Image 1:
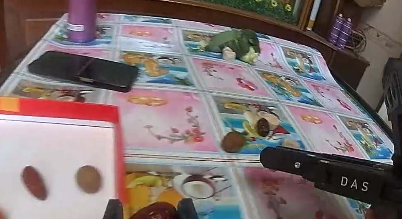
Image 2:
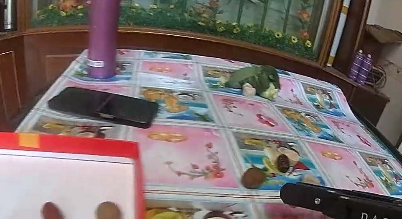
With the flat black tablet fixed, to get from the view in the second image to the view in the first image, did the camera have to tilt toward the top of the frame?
no
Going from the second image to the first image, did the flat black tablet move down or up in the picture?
up
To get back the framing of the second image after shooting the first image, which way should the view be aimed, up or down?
up
